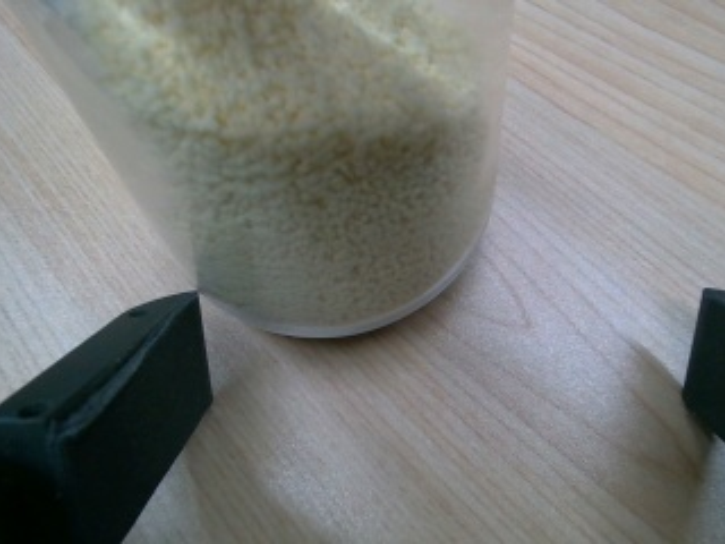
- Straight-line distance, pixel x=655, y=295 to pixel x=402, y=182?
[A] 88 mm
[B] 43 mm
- [A]
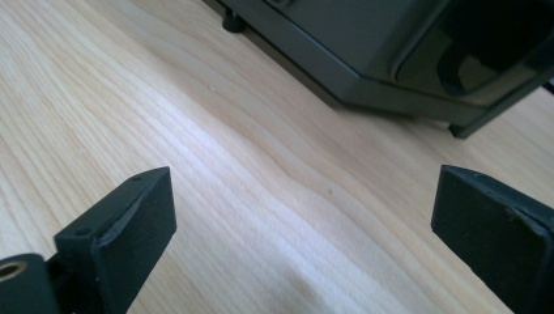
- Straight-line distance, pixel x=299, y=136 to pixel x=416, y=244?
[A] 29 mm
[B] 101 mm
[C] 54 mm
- [B]
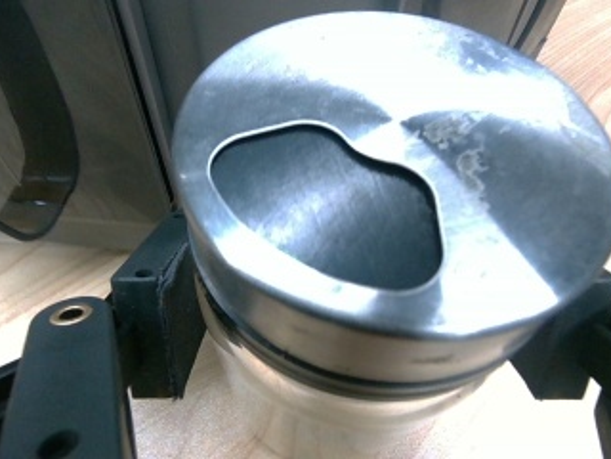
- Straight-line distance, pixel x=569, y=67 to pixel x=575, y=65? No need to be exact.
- 5 mm
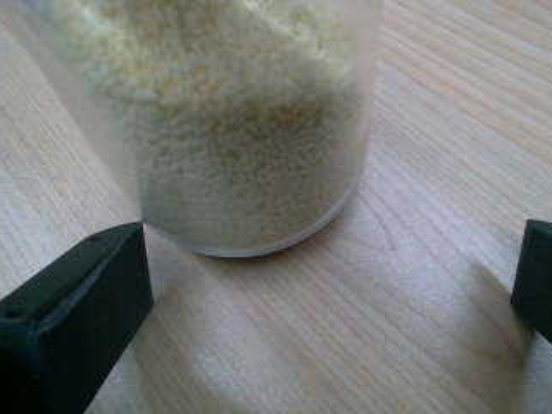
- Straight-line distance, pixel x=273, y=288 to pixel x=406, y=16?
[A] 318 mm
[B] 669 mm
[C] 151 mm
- [C]
